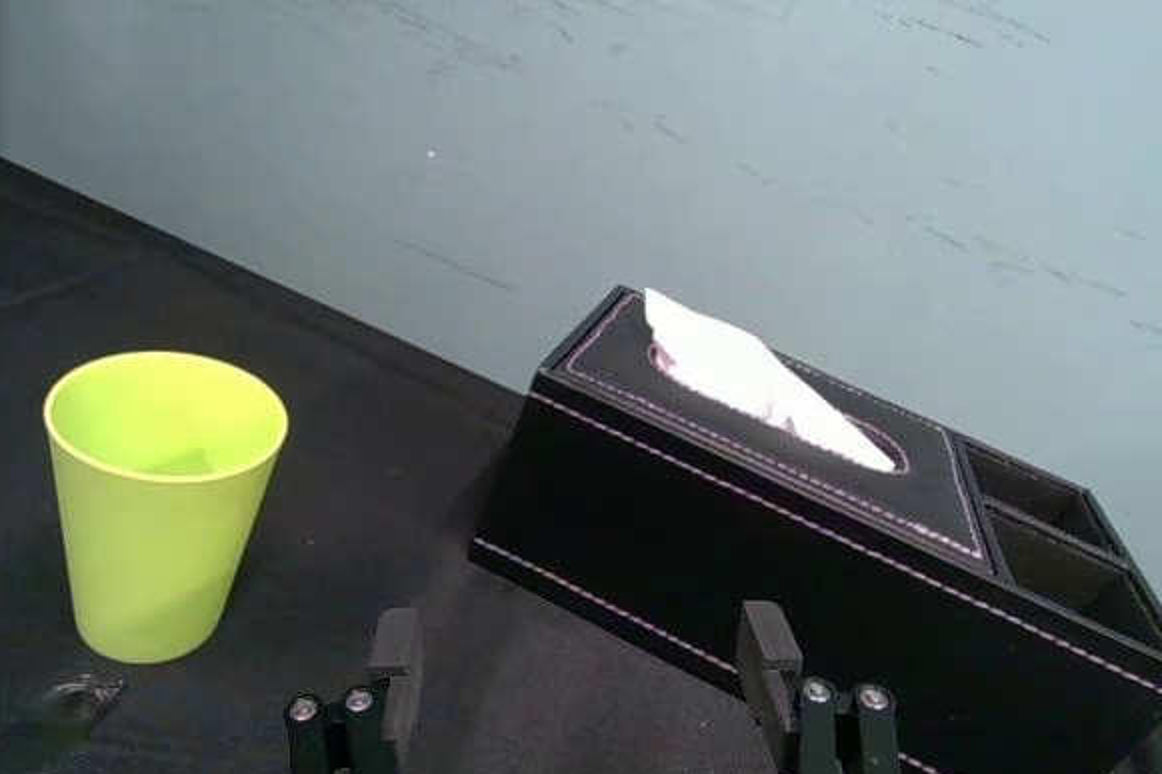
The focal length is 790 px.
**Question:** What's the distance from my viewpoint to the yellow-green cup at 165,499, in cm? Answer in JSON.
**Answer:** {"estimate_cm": 20.4}

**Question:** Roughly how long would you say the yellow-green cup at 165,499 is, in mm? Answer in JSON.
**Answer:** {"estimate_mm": 96}

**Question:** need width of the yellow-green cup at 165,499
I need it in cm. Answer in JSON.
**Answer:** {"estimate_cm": 5.6}

